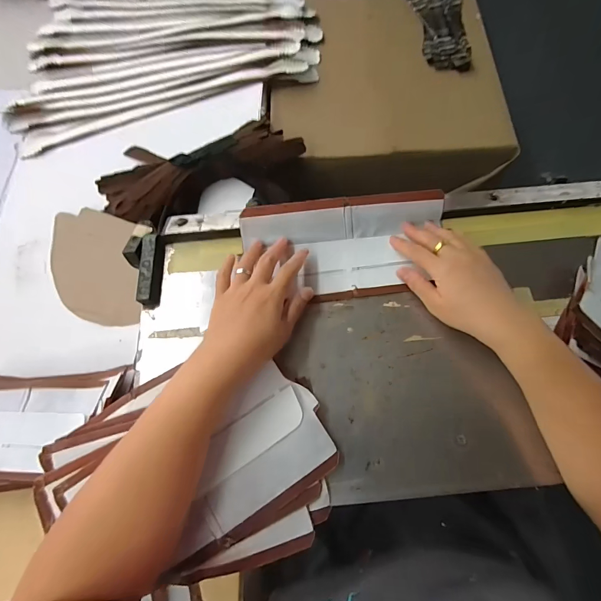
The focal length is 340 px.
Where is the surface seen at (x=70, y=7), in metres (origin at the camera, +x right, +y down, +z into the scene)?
(-0.512, -0.654, 0.822)

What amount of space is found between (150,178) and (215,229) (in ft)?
0.822

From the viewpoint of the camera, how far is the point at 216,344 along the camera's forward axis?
0.966 ft

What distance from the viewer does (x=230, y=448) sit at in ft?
1.010

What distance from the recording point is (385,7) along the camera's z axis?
0.764 meters

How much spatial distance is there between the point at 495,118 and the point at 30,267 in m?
0.841

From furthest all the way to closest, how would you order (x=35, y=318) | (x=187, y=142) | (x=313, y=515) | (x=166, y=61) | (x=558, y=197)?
(x=166, y=61) → (x=187, y=142) → (x=35, y=318) → (x=558, y=197) → (x=313, y=515)

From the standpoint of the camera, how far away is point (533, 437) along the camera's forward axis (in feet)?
0.963

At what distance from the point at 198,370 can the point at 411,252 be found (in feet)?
0.791

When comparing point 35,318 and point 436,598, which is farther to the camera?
point 35,318

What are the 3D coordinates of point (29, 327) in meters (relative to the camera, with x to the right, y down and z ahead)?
(-0.414, 0.043, 0.551)

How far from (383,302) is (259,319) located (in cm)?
13.5

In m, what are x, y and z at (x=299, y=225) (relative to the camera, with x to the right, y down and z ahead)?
(0.000, -0.083, 0.390)

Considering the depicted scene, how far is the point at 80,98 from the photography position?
71.4 cm

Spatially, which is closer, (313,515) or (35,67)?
(313,515)

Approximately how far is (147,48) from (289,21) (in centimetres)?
29.6

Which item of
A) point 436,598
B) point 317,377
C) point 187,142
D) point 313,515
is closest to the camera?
point 436,598

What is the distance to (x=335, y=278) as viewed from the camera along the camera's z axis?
0.376 m

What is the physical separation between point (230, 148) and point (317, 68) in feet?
1.007

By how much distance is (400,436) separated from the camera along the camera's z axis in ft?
1.027

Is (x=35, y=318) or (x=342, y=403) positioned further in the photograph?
(x=35, y=318)

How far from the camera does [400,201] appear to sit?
385 mm

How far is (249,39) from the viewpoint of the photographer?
0.710m
